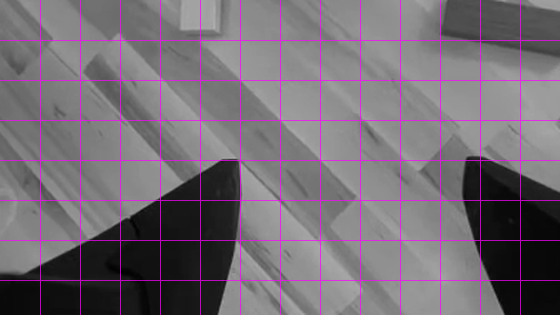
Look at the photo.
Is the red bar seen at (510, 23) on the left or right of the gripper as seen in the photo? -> Right
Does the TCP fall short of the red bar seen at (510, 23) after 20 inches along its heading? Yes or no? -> No
